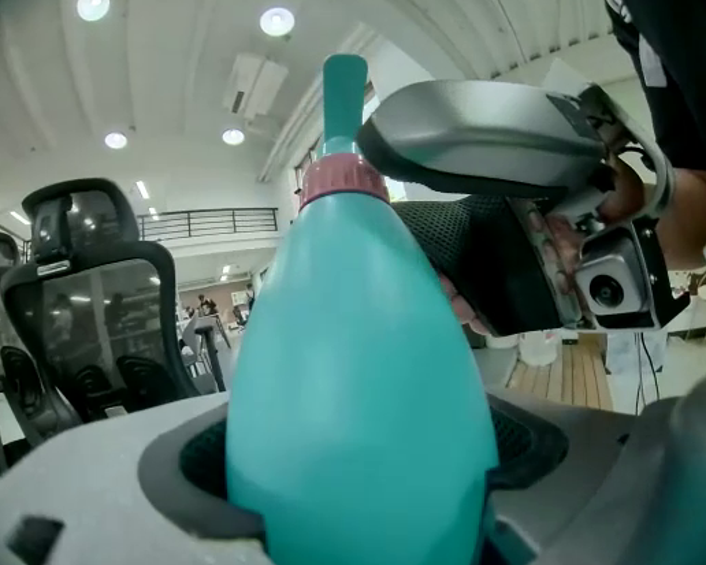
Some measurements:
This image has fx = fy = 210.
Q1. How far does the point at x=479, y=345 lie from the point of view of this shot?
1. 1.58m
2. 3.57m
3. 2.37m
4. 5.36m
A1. 1

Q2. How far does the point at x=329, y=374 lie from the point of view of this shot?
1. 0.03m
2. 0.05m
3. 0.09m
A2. 2

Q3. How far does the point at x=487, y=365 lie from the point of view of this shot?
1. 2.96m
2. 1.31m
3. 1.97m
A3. 2

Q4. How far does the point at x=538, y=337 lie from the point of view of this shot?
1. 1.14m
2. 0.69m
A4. 1

